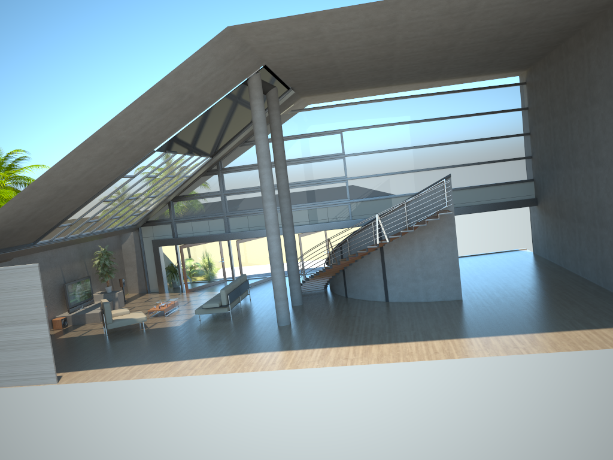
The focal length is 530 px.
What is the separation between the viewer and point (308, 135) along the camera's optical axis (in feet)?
67.0

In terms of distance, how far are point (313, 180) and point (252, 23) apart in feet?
33.9

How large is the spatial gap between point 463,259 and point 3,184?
67.7 feet

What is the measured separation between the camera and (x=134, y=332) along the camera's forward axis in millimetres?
16006

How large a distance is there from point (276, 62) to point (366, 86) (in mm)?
6113

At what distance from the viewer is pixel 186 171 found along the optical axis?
1921 centimetres

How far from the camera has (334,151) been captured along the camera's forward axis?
20.5 meters

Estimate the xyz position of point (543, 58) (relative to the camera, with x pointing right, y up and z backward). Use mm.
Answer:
(8017, 5787, -17976)

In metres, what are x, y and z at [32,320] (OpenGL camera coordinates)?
(-6.17, -2.04, -11.95)

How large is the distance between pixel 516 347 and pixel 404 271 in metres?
5.16

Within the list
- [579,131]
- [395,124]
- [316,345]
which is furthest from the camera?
[395,124]

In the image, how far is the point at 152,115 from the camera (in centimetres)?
1242

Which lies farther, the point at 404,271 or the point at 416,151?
the point at 416,151

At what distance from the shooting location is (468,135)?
20448 mm

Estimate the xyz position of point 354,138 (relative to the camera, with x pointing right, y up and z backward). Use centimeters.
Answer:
(183, 350, -2037)

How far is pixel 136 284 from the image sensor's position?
75.8 feet

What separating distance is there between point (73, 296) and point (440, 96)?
50.3ft

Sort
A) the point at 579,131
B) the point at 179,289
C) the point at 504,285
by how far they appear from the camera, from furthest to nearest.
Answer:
the point at 179,289
the point at 504,285
the point at 579,131

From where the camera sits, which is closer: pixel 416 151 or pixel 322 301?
pixel 322 301

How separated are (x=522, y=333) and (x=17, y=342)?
11337mm

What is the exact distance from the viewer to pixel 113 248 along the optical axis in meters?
22.4

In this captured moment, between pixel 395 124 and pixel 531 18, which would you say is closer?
pixel 531 18

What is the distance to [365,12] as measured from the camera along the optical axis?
1080 cm
